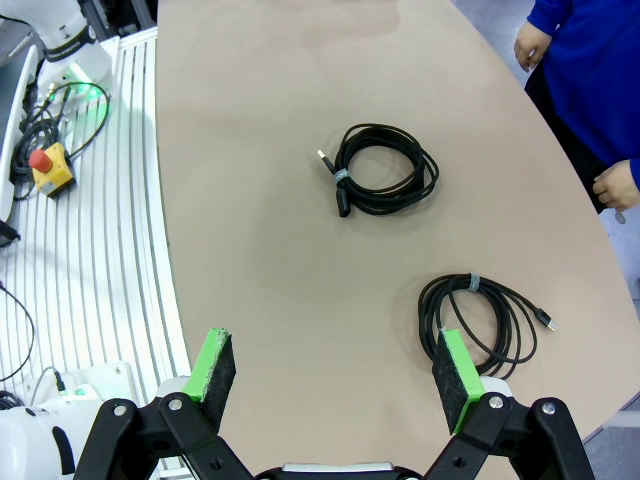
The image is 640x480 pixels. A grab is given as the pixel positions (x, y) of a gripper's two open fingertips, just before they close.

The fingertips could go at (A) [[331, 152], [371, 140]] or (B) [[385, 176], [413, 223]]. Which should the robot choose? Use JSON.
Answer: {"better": "B", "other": "too_narrow"}

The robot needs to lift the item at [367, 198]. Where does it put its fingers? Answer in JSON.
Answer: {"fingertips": [[399, 174], [441, 188]]}

